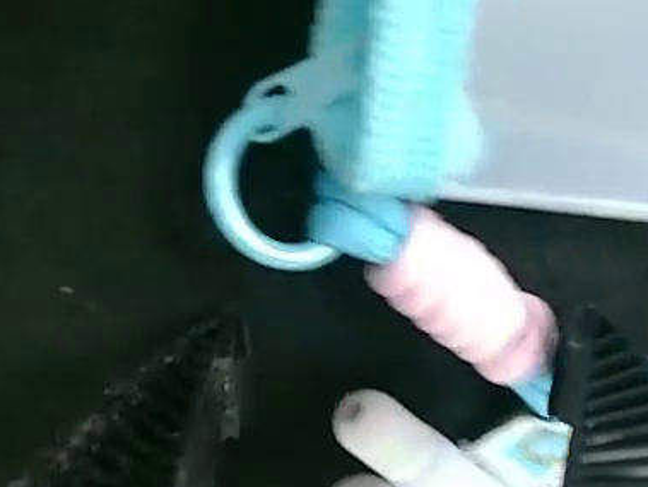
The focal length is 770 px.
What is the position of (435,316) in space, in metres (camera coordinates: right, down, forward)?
(0.019, 0.013, 0.133)

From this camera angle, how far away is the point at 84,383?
0.13 m

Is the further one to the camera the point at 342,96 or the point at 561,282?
the point at 561,282

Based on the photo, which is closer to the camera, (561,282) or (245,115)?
(245,115)

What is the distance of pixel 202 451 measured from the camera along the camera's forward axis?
0.359 ft

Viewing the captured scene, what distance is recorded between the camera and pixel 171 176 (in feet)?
0.41

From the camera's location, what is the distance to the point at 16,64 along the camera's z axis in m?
0.11

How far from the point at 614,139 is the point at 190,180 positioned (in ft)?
0.25

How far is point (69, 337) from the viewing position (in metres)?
0.13

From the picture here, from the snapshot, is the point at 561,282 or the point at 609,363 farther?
the point at 561,282

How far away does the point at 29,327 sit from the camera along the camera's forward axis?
127 millimetres

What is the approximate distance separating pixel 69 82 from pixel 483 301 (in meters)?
0.08

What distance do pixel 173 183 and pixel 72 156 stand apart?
16 mm

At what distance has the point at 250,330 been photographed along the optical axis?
0.14m

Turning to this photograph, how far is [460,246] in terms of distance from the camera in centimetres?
13.1

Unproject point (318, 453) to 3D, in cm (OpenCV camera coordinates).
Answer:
(-0.1, 4.1, 15.2)

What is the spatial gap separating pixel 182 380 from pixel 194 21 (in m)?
0.05

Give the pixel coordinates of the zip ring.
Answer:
(248, 193)
